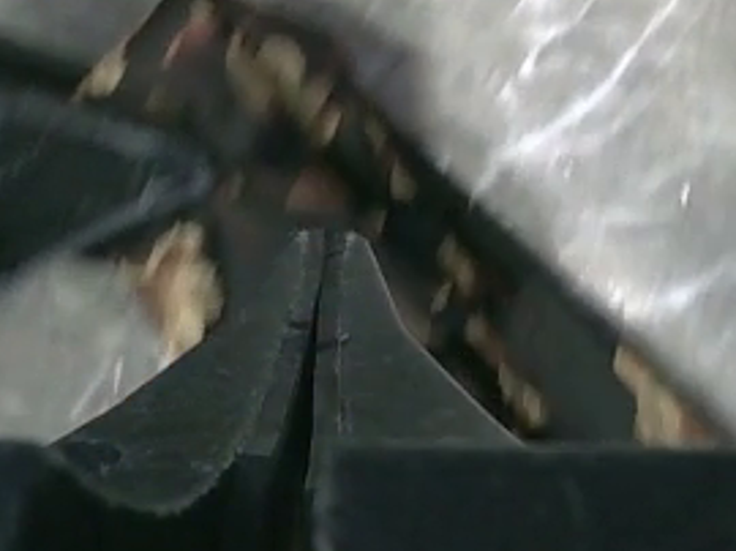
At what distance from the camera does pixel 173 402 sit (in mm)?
89

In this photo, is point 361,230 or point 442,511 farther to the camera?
point 361,230

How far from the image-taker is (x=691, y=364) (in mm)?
232

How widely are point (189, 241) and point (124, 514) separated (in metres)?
0.210

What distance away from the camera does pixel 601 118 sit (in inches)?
8.98

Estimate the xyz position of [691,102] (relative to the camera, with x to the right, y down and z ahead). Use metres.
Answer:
(0.067, -0.036, 0.218)

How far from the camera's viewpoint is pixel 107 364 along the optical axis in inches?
12.46

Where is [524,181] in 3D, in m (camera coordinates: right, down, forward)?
(0.035, -0.021, 0.240)

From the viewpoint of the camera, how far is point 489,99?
23.9cm

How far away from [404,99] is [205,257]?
59 millimetres

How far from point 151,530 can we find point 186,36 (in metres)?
0.196

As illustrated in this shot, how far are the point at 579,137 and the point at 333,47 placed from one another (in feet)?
0.201

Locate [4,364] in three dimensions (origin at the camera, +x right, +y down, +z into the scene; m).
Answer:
(-0.113, 0.027, 0.338)

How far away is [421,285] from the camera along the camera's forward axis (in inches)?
9.35

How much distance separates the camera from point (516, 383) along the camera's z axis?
239 mm

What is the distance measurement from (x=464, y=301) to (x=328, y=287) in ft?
0.401

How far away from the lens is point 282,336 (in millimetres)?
106

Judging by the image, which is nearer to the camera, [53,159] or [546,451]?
[546,451]

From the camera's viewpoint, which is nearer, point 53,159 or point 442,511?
point 442,511

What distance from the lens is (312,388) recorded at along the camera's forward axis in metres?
0.095

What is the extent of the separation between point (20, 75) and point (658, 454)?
0.222 meters
